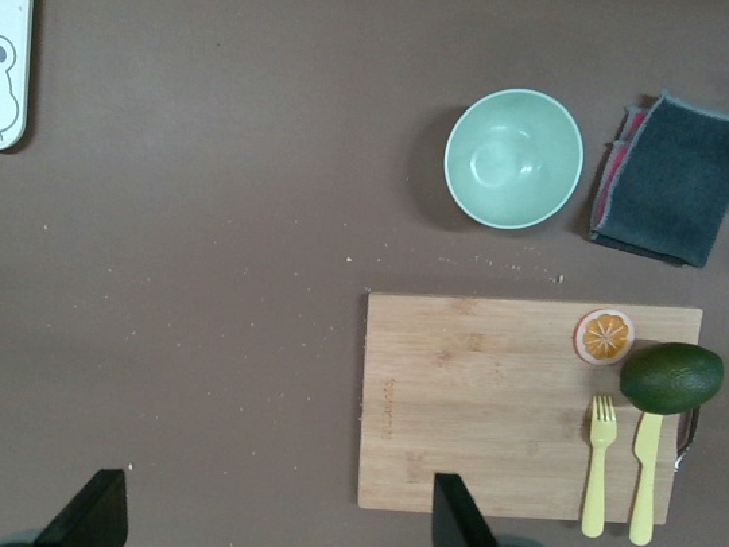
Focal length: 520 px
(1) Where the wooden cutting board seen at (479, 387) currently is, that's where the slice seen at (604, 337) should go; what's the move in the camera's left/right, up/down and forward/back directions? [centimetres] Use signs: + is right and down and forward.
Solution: -11.9, +5.3, +2.0
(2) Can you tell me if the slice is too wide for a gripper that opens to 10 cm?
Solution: no
